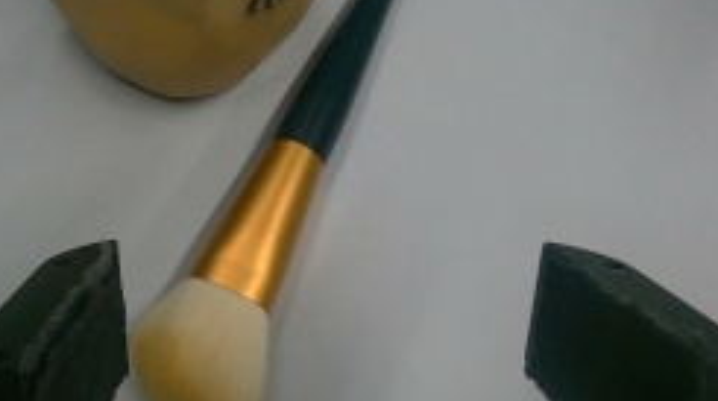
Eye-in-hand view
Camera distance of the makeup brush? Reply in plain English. It's about 141 millimetres away.
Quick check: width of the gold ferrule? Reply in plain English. Approximately 18 millimetres.
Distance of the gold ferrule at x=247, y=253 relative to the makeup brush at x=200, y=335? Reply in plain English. Straight line: 26 millimetres.
